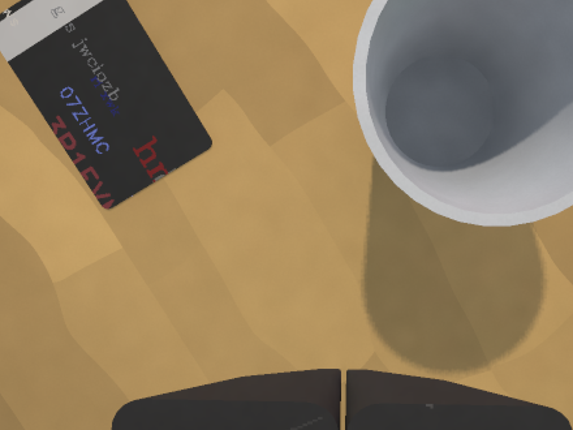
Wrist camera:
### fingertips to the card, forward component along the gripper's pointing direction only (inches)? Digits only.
4.6

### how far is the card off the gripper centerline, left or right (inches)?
left 3.9

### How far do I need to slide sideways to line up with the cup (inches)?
right 2.3

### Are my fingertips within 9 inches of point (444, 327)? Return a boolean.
True

